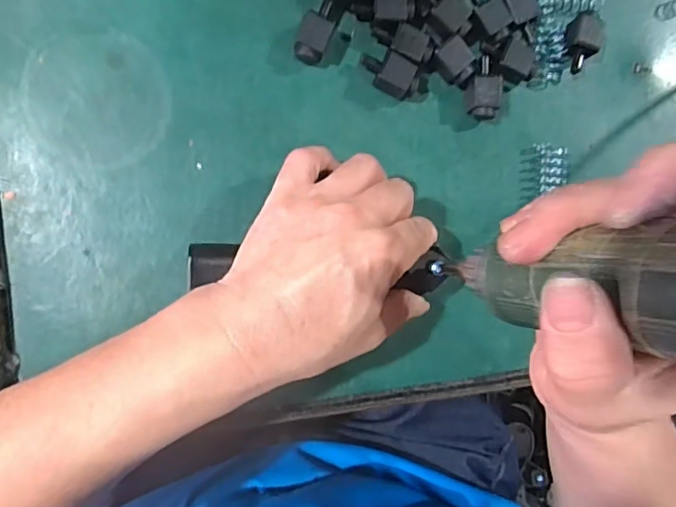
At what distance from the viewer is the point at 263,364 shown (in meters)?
0.248

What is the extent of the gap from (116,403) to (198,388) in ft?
0.112

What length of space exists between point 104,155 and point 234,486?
0.801 feet

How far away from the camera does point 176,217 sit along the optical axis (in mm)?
337

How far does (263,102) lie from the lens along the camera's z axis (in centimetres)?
34.1

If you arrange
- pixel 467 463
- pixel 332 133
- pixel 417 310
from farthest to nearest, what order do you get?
pixel 467 463
pixel 332 133
pixel 417 310

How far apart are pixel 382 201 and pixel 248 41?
0.143 m

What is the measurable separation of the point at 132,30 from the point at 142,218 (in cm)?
11.2

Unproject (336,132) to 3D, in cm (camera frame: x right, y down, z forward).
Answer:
(-0.1, -7.5, 34.5)

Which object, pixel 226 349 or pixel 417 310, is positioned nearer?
pixel 226 349

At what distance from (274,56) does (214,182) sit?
8.5 cm

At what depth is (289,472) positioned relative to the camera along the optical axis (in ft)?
1.331

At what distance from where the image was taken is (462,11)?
33.6 cm

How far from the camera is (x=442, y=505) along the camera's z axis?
1.300 ft

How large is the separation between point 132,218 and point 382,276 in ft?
0.549

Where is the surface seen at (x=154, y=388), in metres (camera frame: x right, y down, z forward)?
(-0.078, 0.058, 0.238)

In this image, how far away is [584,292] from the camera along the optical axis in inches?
5.93

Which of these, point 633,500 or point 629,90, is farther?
point 629,90

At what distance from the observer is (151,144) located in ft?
1.106

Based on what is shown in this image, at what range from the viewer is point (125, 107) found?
0.335 meters

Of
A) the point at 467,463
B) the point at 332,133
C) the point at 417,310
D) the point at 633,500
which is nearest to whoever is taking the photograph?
the point at 633,500

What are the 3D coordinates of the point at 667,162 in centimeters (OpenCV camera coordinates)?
(9.5, -2.6, 15.4)

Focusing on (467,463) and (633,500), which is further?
(467,463)
